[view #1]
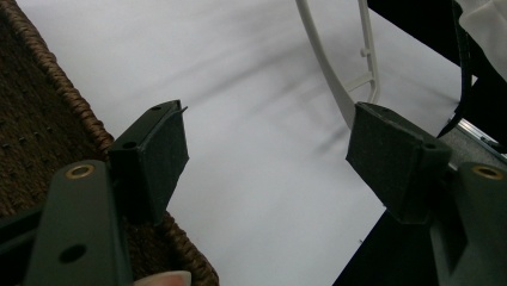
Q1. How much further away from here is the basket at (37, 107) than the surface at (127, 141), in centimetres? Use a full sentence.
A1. The extra depth of the basket at (37, 107) over the surface at (127, 141) is 14.8 centimeters.

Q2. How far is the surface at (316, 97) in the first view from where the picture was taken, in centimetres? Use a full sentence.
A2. The surface at (316, 97) in the first view appears at a camera distance of 32.7 centimeters.

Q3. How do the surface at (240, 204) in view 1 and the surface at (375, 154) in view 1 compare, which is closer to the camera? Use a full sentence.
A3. Comparing how far the surface at (240, 204) in view 1 and the surface at (375, 154) in view 1 are from the camera, the nearer is the surface at (375, 154) in view 1.

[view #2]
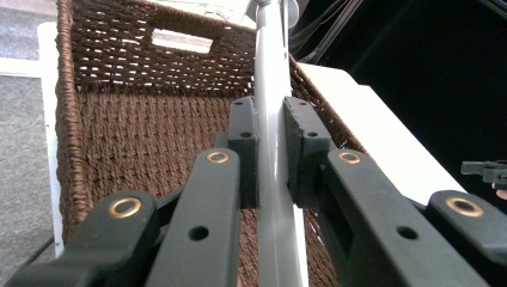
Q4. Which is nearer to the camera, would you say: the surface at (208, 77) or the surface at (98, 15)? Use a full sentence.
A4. Depth-wise, of the surface at (208, 77) and the surface at (98, 15), the nearer is the surface at (98, 15).

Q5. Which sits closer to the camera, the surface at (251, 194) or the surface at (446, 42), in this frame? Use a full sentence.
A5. Depth-wise, of the surface at (251, 194) and the surface at (446, 42), the nearer is the surface at (251, 194).

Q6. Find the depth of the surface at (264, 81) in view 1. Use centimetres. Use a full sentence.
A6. Relative to the camera, the surface at (264, 81) in view 1 sits at a depth of 32.0 centimeters.

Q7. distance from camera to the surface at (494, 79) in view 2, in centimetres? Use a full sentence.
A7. Relative to the camera, the surface at (494, 79) in view 2 sits at a depth of 110.4 centimeters.

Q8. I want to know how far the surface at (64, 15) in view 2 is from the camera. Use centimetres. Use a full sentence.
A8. The camera is separated from the surface at (64, 15) in view 2 by 20.9 centimeters.

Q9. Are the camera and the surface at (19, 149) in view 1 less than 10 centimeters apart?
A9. no

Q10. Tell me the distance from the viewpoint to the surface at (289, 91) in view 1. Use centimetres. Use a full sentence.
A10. The camera sees the surface at (289, 91) in view 1 at a depth of 32.1 centimeters.

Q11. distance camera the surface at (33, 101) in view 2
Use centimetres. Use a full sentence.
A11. From where the picture was taken, the surface at (33, 101) in view 2 is about 104.2 centimeters away.

